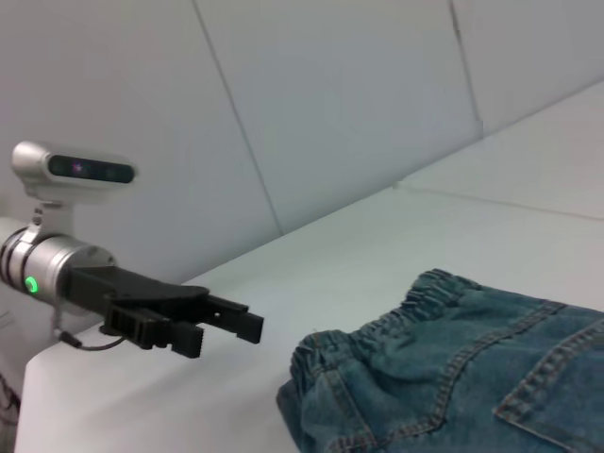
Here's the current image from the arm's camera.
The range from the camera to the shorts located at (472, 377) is 36.5 centimetres.
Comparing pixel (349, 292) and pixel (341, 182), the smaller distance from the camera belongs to pixel (349, 292).
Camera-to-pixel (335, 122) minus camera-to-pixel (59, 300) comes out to 43.9 centimetres.
